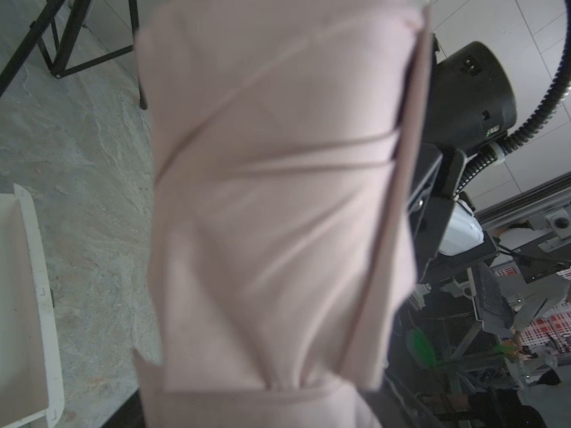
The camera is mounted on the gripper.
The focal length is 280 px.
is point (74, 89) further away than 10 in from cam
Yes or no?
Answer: Yes.
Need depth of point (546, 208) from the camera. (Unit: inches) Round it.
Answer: 28 in.
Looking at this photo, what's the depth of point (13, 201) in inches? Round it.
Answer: 13 in.
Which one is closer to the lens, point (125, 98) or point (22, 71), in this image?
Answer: Point (22, 71).
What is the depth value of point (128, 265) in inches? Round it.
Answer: 19 in.
